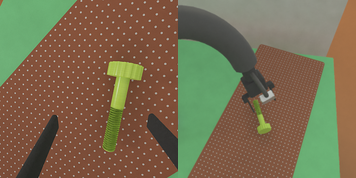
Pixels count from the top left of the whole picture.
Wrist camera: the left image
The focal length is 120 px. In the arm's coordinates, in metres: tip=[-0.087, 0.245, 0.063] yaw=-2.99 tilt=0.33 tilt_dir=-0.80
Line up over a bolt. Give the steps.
Bolt: pixel (119, 98)
Where the gripper would land: (108, 102)
Offset right in the picture ≈ 0.017 m
Offset up in the picture ≈ 0.011 m
Picture right, in the arm's axes = (cos(yaw), sin(yaw)) = (cos(-2.99), sin(-2.99)) = (-0.989, -0.151)
Picture up, in the arm's axes = (-sin(yaw), cos(yaw)) = (0.151, -0.989)
Move = offset right × picture right + offset up × picture up = 0.017 × (-0.989, -0.151) + 0.011 × (0.151, -0.989) = (-0.015, -0.013) m
New position = tip + move = (-0.087, 0.245) + (-0.015, -0.013) = (-0.102, 0.232) m
Distance to move = √((-0.015)² + (-0.013)²) = 0.01985 m
Lined up before moving (within 0.02 m)? 0.01985 < 0.02, so yes
